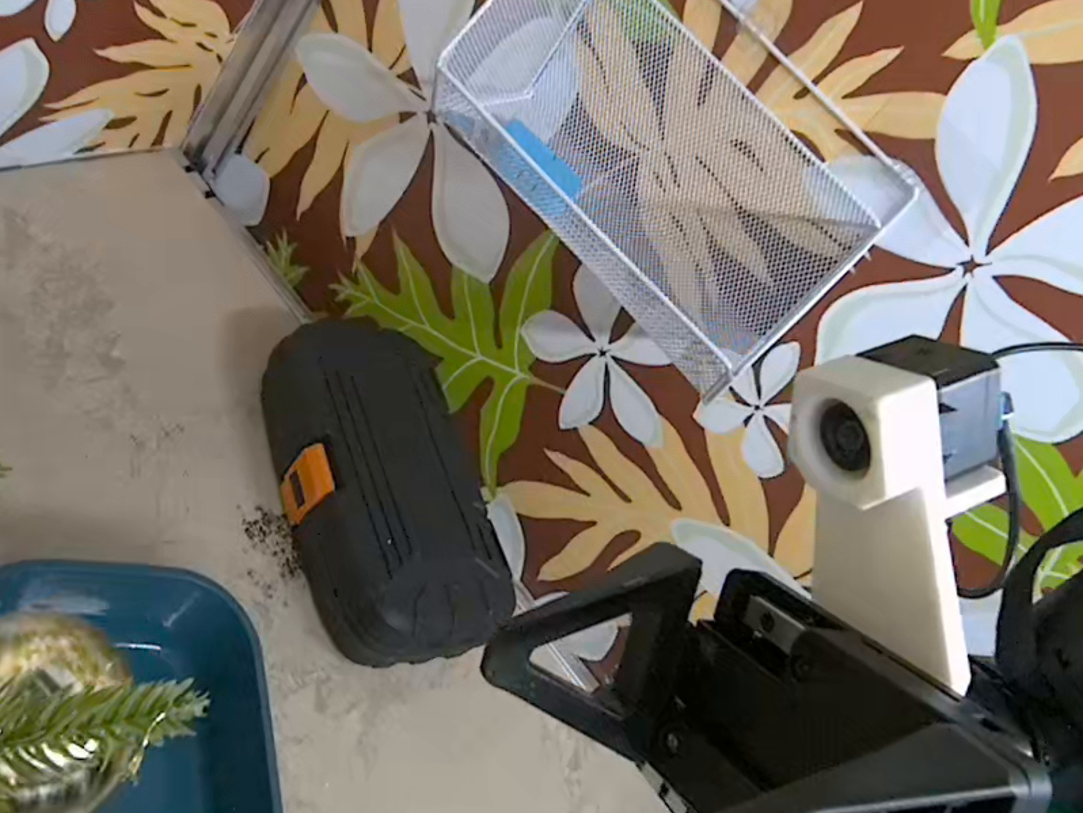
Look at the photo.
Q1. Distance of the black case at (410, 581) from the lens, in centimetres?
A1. 61.7 centimetres

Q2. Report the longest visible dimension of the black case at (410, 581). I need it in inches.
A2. 9.9 inches

